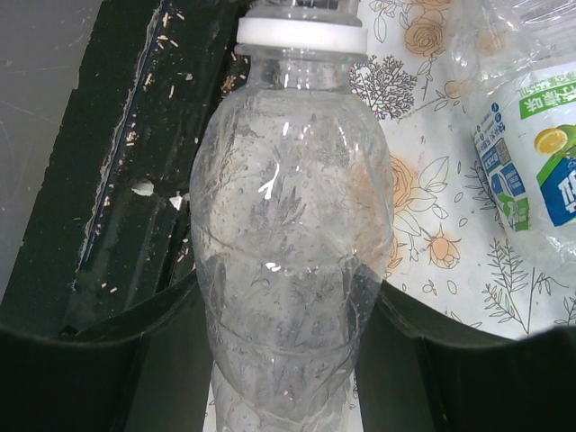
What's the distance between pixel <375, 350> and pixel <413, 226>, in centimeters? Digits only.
13.4
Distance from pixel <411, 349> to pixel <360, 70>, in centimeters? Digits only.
21.4
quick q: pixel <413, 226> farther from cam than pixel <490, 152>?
yes
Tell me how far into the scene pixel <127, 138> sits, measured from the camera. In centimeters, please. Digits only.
26.8
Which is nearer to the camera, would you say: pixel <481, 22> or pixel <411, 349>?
pixel <411, 349>
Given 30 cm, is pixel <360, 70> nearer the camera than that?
yes
